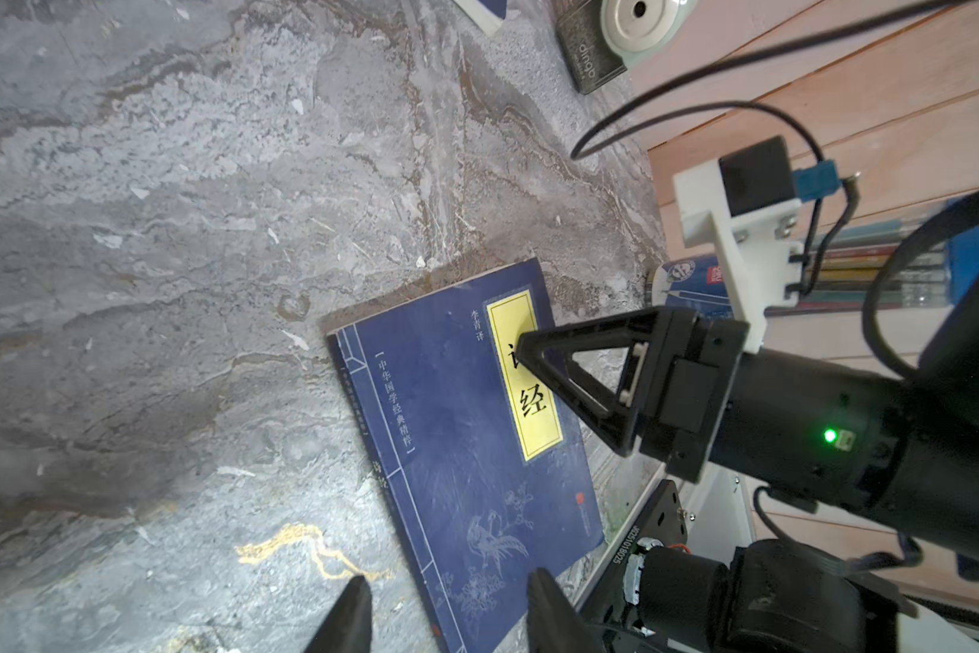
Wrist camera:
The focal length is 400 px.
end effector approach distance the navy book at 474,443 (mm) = 113
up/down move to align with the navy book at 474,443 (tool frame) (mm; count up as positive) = -48
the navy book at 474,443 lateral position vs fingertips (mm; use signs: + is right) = 13
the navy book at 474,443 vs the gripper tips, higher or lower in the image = higher
